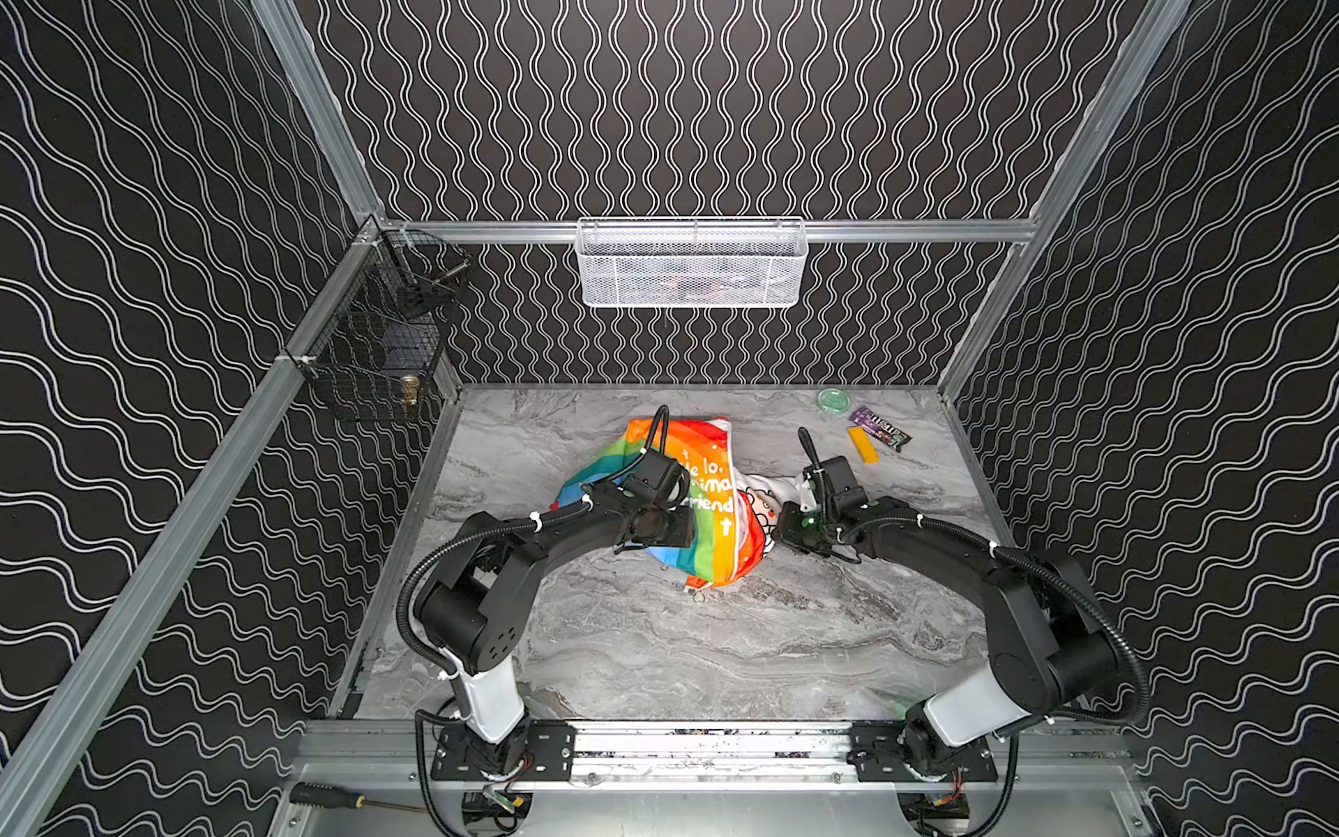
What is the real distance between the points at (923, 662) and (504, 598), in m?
0.700
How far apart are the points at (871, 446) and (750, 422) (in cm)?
26.1
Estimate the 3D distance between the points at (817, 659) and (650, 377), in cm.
71.2
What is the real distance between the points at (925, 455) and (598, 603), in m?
0.735
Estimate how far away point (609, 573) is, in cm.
93.6
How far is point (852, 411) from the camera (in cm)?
118.3
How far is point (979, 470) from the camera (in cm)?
113.8
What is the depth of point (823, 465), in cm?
73.3
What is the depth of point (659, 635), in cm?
86.7
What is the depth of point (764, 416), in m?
1.168
